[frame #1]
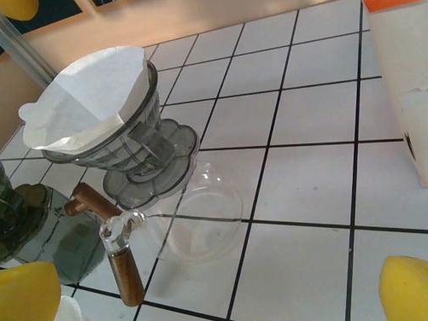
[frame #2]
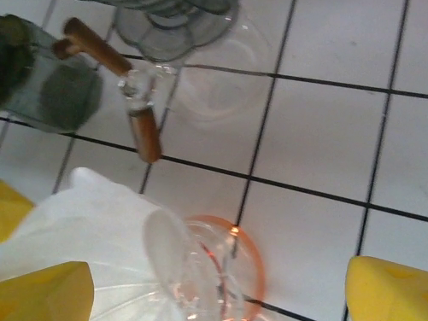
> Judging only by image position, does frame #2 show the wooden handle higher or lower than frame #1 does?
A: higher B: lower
A
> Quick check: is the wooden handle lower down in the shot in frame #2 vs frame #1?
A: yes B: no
B
